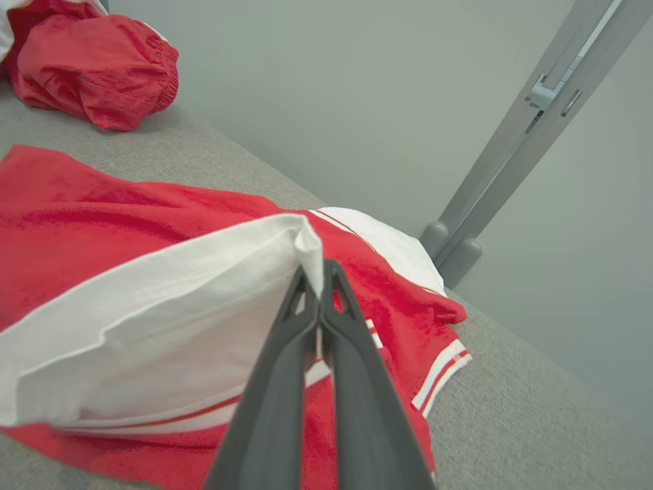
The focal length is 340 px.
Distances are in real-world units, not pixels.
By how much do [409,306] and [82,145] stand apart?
322 millimetres

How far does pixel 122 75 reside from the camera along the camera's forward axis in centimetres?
29.3

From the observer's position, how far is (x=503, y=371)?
0.258m

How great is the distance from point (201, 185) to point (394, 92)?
36.8 centimetres

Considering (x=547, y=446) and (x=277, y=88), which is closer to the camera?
(x=547, y=446)

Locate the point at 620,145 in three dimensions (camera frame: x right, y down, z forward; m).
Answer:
(0.362, -0.122, 0.421)

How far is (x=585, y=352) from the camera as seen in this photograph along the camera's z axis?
0.564 meters

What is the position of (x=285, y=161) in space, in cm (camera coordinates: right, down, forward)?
(-8.8, -17.7, 70.7)

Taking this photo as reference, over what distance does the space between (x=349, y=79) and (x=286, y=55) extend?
5.20 inches

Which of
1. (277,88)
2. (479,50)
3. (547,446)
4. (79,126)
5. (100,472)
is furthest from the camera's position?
(277,88)

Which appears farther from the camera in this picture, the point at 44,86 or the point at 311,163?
the point at 311,163

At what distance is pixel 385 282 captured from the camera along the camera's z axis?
0.278 meters

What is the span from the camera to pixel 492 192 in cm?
52.9

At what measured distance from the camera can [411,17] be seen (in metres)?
0.462

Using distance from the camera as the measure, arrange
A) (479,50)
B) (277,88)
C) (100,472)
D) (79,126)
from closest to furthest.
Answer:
(100,472) → (79,126) → (479,50) → (277,88)

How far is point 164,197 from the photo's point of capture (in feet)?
0.841

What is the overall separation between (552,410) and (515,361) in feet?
0.132

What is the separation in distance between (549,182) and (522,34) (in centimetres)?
19.9

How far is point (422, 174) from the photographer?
0.572 metres

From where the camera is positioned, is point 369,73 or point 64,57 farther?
point 369,73

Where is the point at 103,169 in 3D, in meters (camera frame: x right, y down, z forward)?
(-0.191, -0.065, 0.273)

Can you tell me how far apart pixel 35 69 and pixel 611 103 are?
61.6cm

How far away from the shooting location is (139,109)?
1.032 feet
